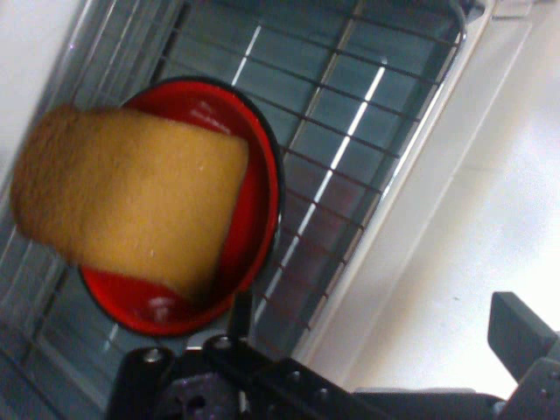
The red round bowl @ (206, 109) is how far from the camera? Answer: 355 mm
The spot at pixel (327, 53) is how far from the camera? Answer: 394 mm
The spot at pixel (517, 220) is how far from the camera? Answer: 326 mm
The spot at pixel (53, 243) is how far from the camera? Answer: 321 mm
